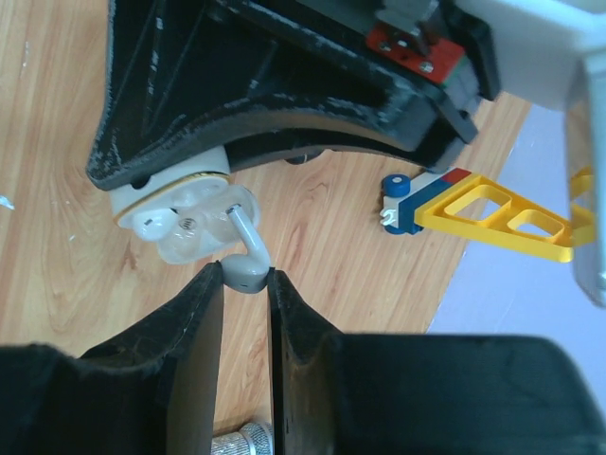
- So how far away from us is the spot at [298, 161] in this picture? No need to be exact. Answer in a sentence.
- The camera is separated from the spot at [298, 161] by 33 centimeters.
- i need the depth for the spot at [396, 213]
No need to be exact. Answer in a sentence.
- The range from the camera to the spot at [396, 213] is 43 centimeters.
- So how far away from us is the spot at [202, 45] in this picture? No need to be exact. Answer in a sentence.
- The spot at [202, 45] appears at a camera distance of 11 centimeters.
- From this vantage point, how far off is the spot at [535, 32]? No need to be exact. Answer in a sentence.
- The distance from the camera to the spot at [535, 32] is 7 centimeters.
